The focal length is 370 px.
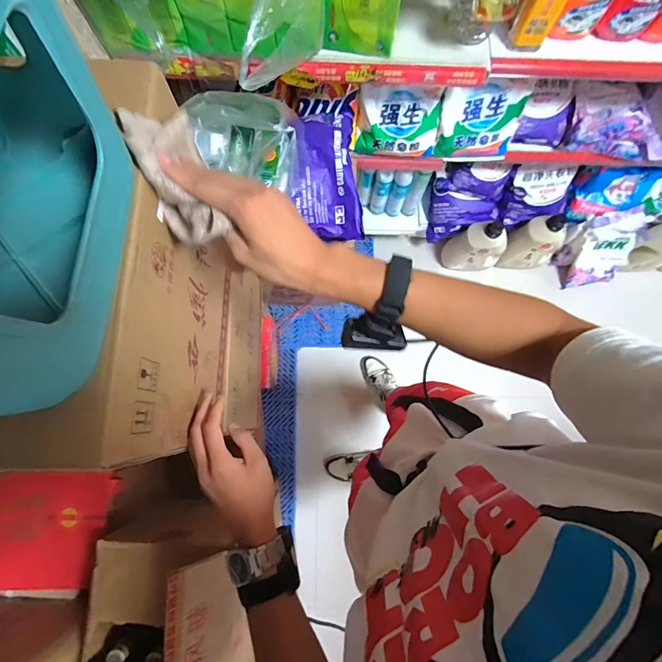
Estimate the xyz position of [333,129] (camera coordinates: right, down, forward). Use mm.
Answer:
(5, -474, 873)

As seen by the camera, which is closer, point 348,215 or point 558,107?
point 348,215

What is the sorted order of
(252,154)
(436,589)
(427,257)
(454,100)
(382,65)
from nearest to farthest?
(436,589), (252,154), (382,65), (454,100), (427,257)

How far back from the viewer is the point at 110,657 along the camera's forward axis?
58.3 centimetres

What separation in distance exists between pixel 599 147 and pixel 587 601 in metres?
1.46

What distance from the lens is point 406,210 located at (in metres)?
1.56

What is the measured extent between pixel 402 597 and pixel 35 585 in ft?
2.42

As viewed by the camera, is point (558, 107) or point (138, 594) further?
point (558, 107)

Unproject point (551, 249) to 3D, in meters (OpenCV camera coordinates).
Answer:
(0.917, -0.340, 1.541)

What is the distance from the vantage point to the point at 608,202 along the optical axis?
60.67 inches

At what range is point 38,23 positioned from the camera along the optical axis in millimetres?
184

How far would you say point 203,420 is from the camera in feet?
1.44

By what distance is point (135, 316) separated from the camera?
12.50 inches

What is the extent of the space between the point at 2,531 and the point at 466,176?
5.376ft

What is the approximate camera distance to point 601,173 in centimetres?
145.2

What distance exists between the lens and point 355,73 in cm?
88.1

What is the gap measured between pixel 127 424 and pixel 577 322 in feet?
1.32

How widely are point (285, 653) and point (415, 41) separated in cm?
123.7

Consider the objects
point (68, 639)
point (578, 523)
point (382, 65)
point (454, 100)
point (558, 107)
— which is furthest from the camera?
point (558, 107)

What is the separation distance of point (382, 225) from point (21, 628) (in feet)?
5.25

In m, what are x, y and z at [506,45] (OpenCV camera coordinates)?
(0.430, -0.701, 0.909)

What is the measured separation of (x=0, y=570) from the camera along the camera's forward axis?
67.4 cm

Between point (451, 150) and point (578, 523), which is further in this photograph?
point (451, 150)
